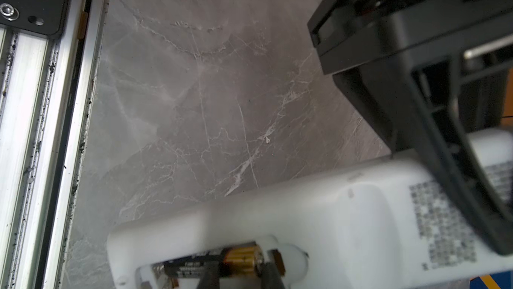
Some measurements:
In the camera image, the aluminium rail near (22,147) is absent from which side of the remote control near (362,225): left or right? Answer in JSON.

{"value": "right"}

If they were exactly equal in size, which would fill less of the frame: the remote control near (362,225) or the aluminium rail near (22,147)? Answer in JSON.

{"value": "the aluminium rail"}

Which direction, right or left, do you sweep the aluminium rail near (22,147) to get it farther from the gripper, as the camera sees it? Answer in JSON.

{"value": "left"}

To bring the camera into contact with one of the remote control near (362,225) or the aluminium rail near (22,147), which needs more travel? Answer in JSON.

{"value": "the aluminium rail"}

If you cropped rows off the bottom of the photo one at a time, which of the remote control near (362,225) or the aluminium rail near (22,147) would disappear first? Answer in JSON.

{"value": "the remote control"}

